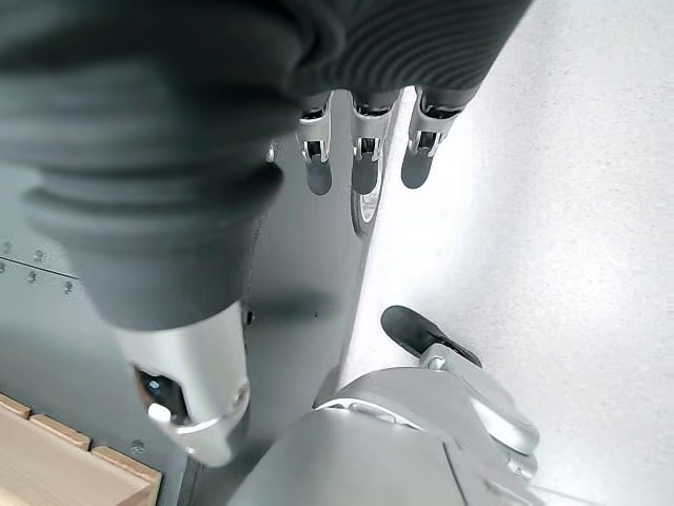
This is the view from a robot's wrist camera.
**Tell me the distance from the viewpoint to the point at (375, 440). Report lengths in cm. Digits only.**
12.5

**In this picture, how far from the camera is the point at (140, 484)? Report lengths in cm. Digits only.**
23.7

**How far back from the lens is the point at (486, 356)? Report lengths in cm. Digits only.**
59.0

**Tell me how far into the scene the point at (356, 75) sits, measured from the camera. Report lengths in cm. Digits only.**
7.4

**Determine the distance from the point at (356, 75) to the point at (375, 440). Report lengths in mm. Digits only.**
119

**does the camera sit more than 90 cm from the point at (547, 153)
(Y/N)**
N

